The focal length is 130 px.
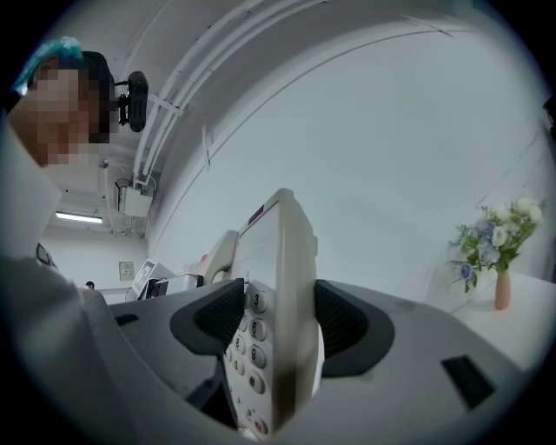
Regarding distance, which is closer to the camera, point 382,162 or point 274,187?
point 382,162

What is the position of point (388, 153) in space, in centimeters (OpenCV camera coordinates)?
(40.1, -24.2, 36.7)

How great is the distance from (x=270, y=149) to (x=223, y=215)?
1.644 feet

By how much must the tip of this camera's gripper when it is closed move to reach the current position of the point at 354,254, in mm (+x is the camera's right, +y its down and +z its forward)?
(269, 68, 309)

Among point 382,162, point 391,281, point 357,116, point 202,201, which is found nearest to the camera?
point 391,281

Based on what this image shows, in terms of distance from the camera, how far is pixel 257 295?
0.086 meters

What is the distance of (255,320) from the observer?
3.07 inches

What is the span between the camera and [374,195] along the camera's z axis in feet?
1.289

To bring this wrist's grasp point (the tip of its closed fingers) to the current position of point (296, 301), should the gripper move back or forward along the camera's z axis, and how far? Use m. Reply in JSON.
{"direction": "back", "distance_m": 0.037}

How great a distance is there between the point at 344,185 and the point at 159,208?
2862 mm

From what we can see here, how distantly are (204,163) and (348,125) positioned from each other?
1.156 m

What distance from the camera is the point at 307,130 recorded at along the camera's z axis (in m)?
0.553

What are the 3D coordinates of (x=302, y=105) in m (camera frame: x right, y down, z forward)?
(0.129, -0.621, 0.578)

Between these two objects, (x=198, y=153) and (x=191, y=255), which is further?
(x=198, y=153)

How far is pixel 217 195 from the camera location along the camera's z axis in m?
0.877

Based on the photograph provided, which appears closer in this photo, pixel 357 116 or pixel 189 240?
pixel 357 116

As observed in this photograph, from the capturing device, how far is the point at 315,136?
528 mm

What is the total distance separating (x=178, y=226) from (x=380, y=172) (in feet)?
5.811

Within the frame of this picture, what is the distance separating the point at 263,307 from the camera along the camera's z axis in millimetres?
75

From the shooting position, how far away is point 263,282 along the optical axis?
0.278 feet

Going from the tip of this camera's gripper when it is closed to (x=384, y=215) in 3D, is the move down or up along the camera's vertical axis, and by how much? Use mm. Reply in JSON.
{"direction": "up", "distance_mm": 68}

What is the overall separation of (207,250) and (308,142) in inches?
37.70

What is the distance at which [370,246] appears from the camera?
38.9cm

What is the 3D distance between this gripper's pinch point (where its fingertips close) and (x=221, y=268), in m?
0.099

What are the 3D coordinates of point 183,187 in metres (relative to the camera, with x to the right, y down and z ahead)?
(-1.072, -0.364, 1.271)

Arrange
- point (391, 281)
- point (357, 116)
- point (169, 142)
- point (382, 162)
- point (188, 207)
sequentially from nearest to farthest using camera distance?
point (391, 281)
point (382, 162)
point (357, 116)
point (188, 207)
point (169, 142)

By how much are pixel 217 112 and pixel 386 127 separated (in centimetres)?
159.4
